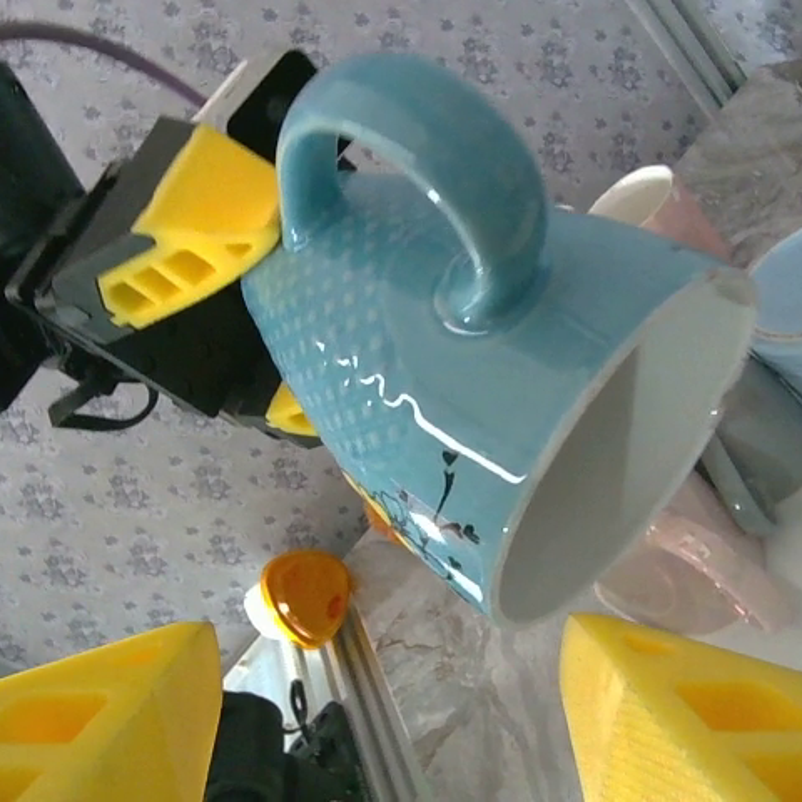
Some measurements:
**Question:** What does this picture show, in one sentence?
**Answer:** A robot gripper with yellow fingers holds up a tilted blue mug in front of a floral-patterned background, with other cups nearby.

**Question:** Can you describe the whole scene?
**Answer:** A black robot gripper with yellow fingers holds a shiny blue mug on its side, with the mug's white interior showing. More cups in pink, blue and grey sit to the right, near a marbled surface. Floral-patterned wallpaper or covering fills the background, and two more yellow gripper fingers show at the bottom.

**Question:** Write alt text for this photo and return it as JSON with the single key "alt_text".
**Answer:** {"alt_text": "A glossy blue mug held tilted by a black robot gripper with yellow fingers, with more cups in the background."}

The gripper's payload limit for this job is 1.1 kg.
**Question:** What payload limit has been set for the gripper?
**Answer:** 1.1 kg

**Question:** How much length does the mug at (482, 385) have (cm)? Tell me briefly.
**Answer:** Probably 10.9 centimeters.

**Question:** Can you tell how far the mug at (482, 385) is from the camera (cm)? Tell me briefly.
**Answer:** The depth is 10.5 centimeters.

